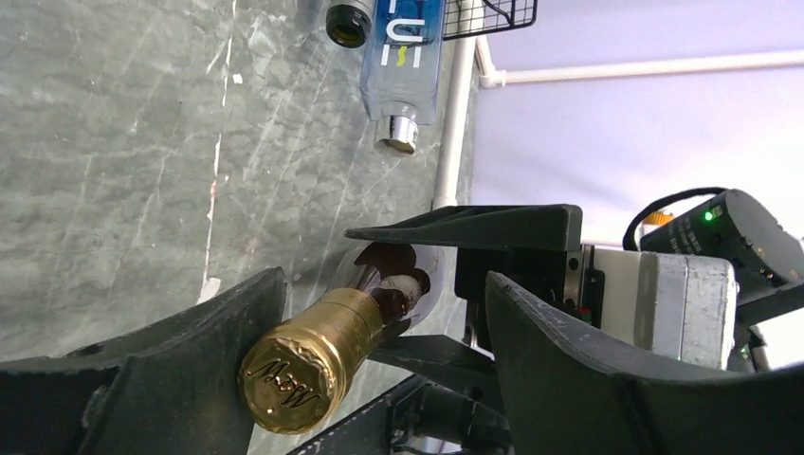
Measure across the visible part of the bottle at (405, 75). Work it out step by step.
Physical size ≈ 6.0 cm
Endpoints: (361, 71), (438, 78)
Size in pixels = √((438 - 361)² + (78 - 71)²) = 77 px
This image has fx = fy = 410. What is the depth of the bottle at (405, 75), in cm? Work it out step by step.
Depth = focal length × physical size / size in pixels = 410 × 6.0 / 77 = 31.9 cm
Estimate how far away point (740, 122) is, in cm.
67.5
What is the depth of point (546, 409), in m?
0.09
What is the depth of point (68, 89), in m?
0.17
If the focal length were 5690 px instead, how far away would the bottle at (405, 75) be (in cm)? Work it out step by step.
Depth = focal length × physical size / size in pixels = 5690 × 6.0 / 77 = 443.4 cm
